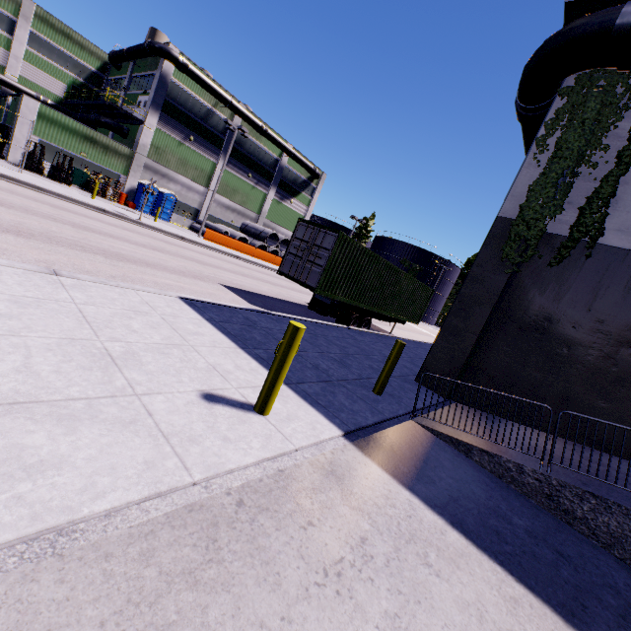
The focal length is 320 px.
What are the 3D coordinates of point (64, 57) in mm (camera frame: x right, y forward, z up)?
(-28109, 35344, 28882)

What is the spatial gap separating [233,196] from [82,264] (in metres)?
34.4

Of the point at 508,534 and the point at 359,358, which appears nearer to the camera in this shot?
the point at 508,534

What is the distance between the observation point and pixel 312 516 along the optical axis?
8.84ft

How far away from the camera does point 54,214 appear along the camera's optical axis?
1220 centimetres

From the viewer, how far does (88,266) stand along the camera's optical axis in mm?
7598

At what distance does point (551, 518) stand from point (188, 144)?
128 ft

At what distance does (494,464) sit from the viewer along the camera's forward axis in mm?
5082

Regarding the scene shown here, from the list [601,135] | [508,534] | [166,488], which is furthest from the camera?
[601,135]

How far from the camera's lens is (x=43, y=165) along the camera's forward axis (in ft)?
85.2

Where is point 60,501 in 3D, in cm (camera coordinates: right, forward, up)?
(-156, 193, -114)

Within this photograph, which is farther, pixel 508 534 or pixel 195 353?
pixel 195 353

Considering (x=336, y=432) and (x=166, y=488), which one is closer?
(x=166, y=488)

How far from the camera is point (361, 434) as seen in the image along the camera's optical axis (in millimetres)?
4539

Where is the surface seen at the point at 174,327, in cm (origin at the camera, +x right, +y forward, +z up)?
(-241, 538, -21)

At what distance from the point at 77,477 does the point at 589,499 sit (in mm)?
6026

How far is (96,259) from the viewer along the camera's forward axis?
8.46 m

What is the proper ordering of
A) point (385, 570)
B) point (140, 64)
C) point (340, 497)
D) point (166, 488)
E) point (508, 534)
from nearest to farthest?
1. point (166, 488)
2. point (385, 570)
3. point (340, 497)
4. point (508, 534)
5. point (140, 64)

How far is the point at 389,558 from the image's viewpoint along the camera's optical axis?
2.60 meters

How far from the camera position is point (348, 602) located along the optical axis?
210 cm

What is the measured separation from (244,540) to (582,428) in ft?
26.9

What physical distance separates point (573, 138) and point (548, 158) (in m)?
0.55

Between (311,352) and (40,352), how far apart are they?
5002 millimetres
